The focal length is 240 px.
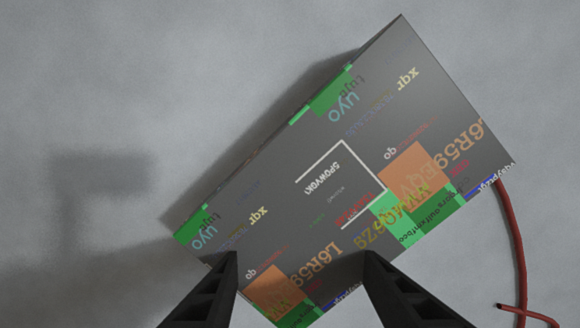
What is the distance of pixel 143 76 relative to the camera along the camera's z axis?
0.129 metres

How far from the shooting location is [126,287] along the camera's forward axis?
0.153 metres

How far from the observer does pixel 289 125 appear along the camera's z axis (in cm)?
9.6

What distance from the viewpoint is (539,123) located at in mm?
146

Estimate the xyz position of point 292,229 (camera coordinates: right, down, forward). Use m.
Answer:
(0.001, 0.028, 0.104)

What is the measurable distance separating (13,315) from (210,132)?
18.8 cm

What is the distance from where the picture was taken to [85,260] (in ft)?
0.485

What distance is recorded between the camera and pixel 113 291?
0.153 meters

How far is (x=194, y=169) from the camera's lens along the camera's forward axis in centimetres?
14.0

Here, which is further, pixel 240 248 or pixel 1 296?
pixel 1 296

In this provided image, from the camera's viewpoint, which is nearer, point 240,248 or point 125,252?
point 240,248

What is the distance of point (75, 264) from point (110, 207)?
0.158 feet

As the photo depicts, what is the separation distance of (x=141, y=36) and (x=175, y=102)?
0.121 feet

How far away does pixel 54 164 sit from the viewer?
0.445ft

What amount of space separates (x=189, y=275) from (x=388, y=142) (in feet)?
0.470

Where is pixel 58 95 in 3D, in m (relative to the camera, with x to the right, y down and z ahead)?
(-0.128, -0.038, 0.129)

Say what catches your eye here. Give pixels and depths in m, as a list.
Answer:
- box (347,181): 0.101 m
